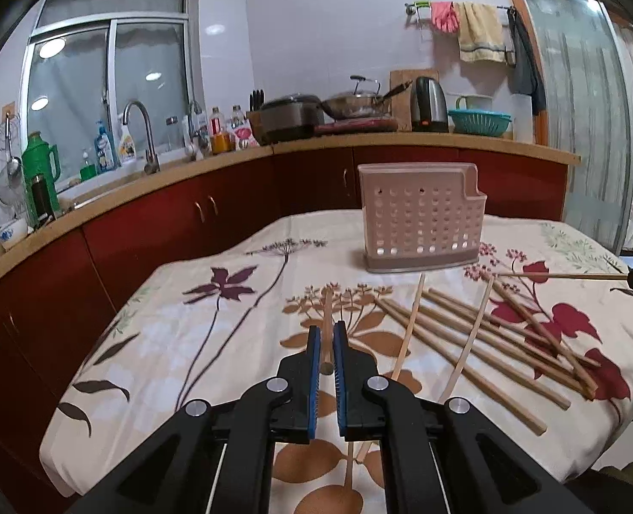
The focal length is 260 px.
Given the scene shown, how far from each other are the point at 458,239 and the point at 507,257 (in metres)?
0.12

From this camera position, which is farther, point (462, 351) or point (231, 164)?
point (231, 164)

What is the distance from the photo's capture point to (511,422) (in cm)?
13.4

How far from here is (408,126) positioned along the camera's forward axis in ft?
3.67

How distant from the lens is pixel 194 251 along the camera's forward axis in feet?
2.53

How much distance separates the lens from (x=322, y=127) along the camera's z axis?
99.8cm

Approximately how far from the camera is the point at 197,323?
313 millimetres

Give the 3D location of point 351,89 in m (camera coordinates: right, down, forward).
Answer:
(0.185, -0.943, 1.238)

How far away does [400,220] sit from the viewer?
13.09 inches

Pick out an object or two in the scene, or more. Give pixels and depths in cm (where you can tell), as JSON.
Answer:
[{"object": "chopstick", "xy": [326, 322]}, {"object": "flowered tablecloth", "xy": [186, 322], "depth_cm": 31.7}, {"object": "pink perforated holder", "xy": [421, 219], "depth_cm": 32.8}]

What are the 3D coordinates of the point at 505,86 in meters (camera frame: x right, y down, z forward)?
(0.894, -0.841, 0.809)

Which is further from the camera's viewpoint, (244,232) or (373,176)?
(244,232)

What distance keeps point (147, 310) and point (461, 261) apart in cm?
50.1

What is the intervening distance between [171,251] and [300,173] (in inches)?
22.46

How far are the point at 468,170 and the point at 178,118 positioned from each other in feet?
4.84

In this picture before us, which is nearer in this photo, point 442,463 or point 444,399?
point 442,463

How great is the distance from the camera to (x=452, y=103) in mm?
888

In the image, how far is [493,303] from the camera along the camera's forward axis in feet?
0.88
